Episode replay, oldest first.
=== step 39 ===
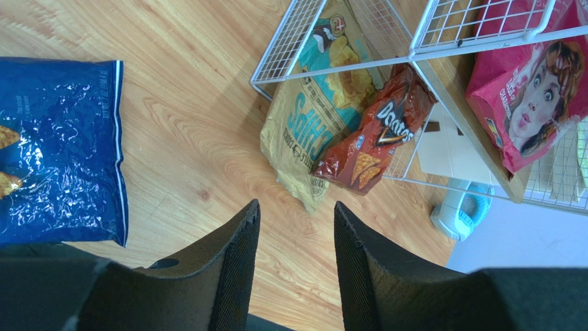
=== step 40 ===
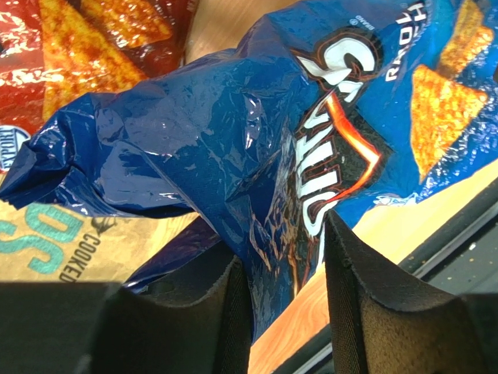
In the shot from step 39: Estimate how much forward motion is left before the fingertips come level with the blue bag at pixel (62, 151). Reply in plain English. Estimated 92 mm.
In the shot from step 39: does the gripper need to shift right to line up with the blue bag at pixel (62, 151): no
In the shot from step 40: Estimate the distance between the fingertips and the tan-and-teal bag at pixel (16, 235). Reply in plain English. Roughly 231 mm.
